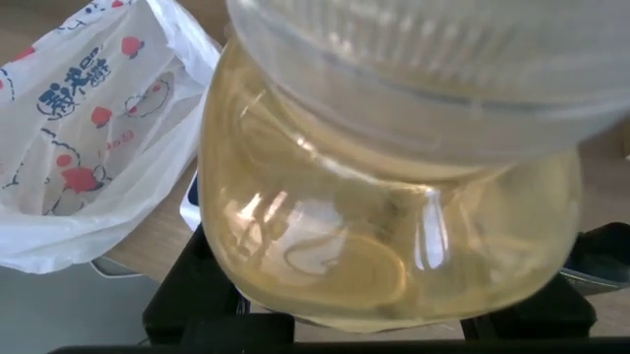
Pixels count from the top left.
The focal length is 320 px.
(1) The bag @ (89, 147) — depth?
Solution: 16.9 inches
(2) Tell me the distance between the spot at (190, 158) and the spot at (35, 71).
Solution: 7.1 inches
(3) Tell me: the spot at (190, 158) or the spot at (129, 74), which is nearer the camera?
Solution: The spot at (190, 158)
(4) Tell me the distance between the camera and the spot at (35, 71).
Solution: 13.5 inches
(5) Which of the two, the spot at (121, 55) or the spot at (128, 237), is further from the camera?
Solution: The spot at (121, 55)
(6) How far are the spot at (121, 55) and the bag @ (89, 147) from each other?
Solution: 5.2 inches
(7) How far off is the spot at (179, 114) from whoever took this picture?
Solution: 17.9 inches
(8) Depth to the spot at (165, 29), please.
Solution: 17.1 inches
